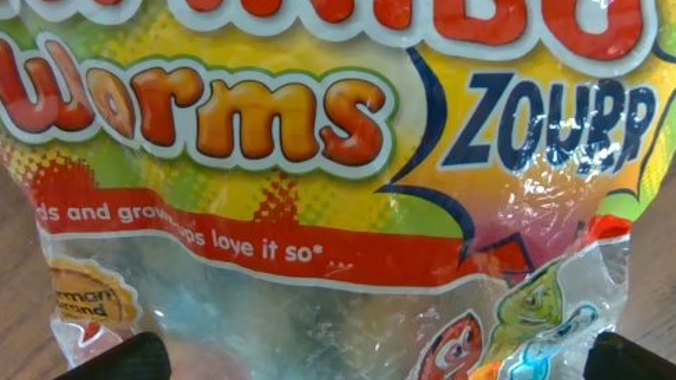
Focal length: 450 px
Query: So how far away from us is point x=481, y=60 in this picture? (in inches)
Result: 2.4
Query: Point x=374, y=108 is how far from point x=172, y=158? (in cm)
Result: 2.9
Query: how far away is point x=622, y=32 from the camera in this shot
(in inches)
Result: 2.5
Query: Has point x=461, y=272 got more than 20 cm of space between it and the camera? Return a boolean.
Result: false
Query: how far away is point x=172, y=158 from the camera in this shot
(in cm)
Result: 6.6
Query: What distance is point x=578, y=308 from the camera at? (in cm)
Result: 8.0
